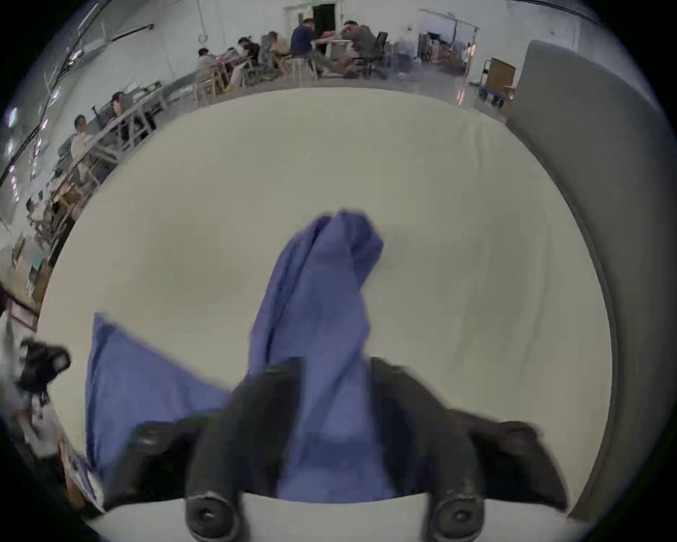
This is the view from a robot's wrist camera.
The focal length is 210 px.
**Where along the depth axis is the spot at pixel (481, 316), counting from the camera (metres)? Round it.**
Looks like 0.21 metres.

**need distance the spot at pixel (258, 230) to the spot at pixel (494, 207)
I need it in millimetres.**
Straight line: 410 millimetres.

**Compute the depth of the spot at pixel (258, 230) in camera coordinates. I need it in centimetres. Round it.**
I'd estimate 28 centimetres.

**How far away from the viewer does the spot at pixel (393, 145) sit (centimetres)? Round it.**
Approximately 38 centimetres.

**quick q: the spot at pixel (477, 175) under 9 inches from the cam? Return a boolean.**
false

